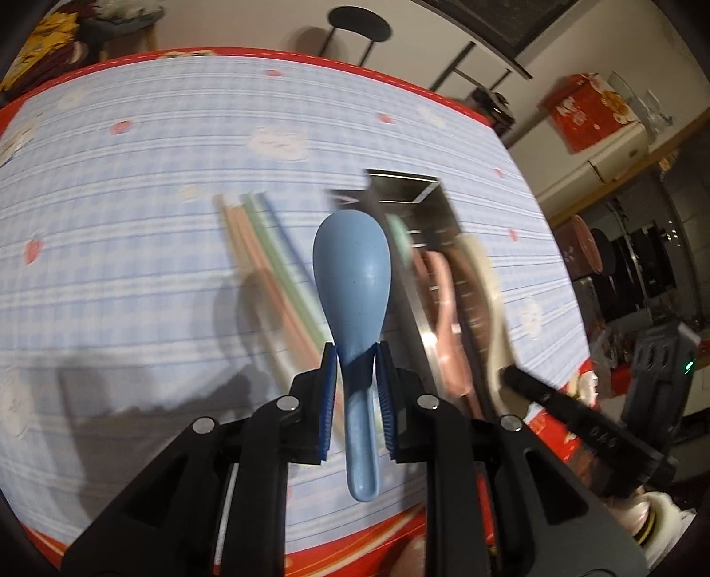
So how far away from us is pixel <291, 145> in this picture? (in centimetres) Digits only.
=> 26.1
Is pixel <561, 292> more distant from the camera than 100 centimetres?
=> No.
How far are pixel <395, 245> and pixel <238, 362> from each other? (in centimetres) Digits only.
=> 15.0
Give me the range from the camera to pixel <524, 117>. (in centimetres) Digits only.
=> 142.1
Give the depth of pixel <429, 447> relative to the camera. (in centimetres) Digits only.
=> 6.5
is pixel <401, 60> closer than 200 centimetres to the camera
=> Yes.
